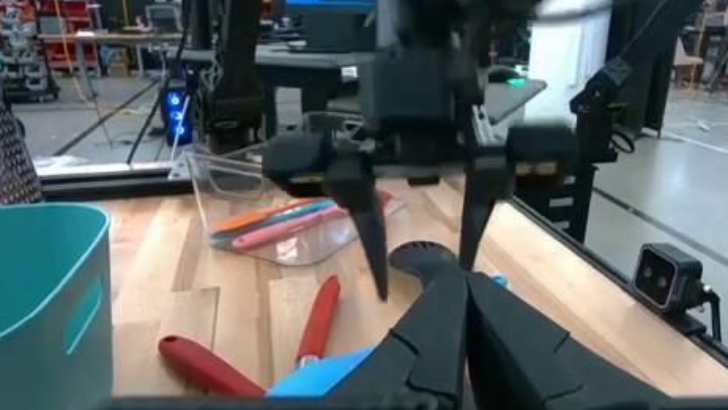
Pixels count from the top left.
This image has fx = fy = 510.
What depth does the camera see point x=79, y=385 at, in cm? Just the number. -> 28.6
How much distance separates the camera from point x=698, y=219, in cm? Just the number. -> 249.2
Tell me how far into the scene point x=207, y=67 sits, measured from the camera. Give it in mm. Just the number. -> 680
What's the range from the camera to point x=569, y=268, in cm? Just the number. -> 49.0
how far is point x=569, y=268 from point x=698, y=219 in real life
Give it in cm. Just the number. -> 253.2
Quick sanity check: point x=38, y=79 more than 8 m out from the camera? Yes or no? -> No.
